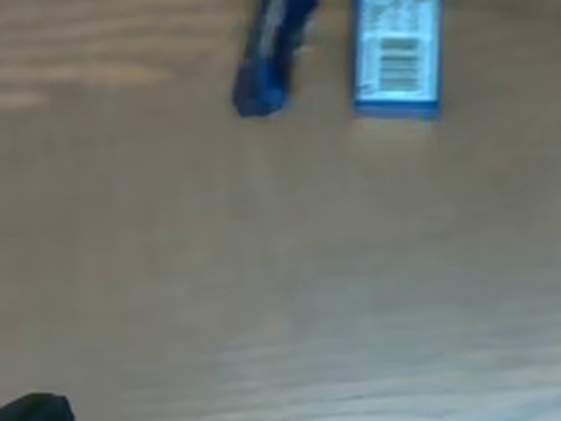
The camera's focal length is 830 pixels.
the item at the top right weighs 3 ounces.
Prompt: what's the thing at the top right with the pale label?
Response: it looks like a blue package with a barcode on its label.

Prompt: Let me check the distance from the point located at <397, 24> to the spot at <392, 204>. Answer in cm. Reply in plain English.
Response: 8.5 cm or so.

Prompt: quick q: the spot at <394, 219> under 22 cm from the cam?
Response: no

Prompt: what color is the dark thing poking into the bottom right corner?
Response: it's black, but it's in the bottom left corner

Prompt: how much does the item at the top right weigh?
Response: it weighs 3 ounces.

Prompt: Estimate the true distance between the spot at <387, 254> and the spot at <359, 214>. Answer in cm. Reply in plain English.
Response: Just about 2.3 cm.

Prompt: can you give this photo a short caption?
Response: two blue packaged items sit at the top edge of a blurry brown wood-look surface.

